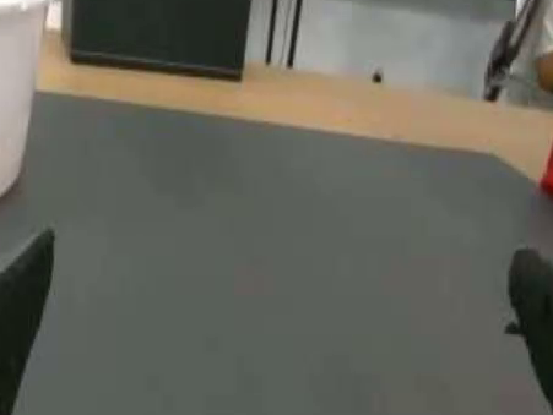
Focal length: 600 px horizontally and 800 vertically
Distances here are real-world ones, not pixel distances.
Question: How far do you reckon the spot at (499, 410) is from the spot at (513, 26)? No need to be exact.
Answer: 92 inches

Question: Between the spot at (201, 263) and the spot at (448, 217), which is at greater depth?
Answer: the spot at (448, 217)

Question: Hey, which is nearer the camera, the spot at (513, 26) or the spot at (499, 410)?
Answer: the spot at (499, 410)

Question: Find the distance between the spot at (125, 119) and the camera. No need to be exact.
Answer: 19 inches

